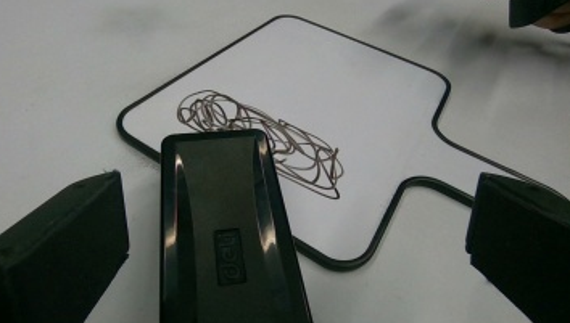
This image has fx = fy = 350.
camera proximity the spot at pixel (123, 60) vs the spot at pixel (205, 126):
the spot at pixel (205, 126)
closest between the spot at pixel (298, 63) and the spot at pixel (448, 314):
the spot at pixel (448, 314)
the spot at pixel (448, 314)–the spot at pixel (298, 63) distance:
7.6 inches
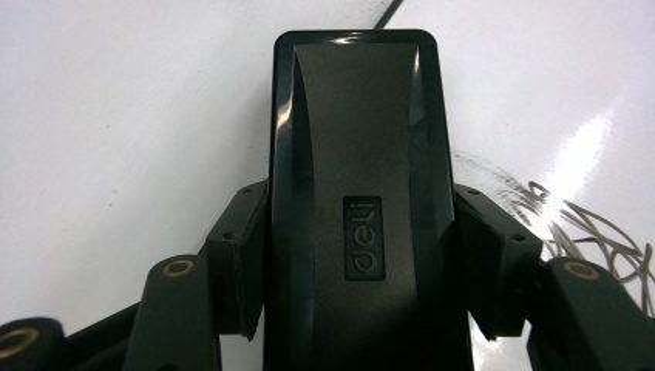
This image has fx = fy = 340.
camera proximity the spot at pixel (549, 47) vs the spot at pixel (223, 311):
the spot at pixel (223, 311)
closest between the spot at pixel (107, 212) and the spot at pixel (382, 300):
the spot at pixel (382, 300)
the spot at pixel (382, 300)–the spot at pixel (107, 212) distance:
4.4 inches
